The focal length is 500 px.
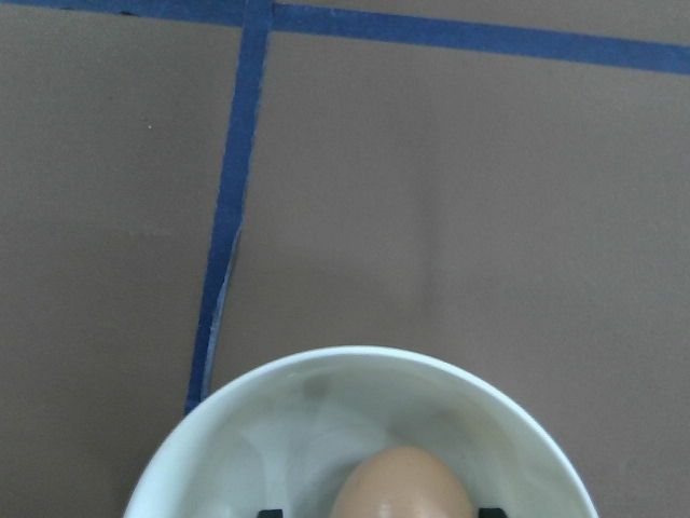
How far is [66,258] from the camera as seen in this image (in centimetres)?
17.7

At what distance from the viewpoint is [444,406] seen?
151mm

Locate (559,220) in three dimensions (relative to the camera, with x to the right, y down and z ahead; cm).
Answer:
(7.2, -1.4, 17.0)

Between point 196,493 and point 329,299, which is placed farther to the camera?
point 329,299

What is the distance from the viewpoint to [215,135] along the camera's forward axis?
0.177 m

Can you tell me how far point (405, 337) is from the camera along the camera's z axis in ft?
0.559

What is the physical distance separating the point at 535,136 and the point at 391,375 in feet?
0.311

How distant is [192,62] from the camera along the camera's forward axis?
17.9cm

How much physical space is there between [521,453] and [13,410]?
0.169 meters

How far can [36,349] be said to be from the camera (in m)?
0.176

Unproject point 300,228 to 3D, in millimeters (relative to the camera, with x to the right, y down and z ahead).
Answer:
(-16, -12, 174)

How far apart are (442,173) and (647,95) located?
0.244 ft

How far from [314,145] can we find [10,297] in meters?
0.121

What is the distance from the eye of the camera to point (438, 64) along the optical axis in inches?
6.87

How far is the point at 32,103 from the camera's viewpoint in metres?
0.181

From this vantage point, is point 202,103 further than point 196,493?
Yes

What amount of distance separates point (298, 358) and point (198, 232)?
72 millimetres

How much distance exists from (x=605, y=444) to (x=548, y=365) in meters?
0.031

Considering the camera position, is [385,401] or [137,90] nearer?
[385,401]

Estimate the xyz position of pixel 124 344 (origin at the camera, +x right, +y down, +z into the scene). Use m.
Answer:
(-0.077, 0.029, 0.175)

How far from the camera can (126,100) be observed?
0.588ft
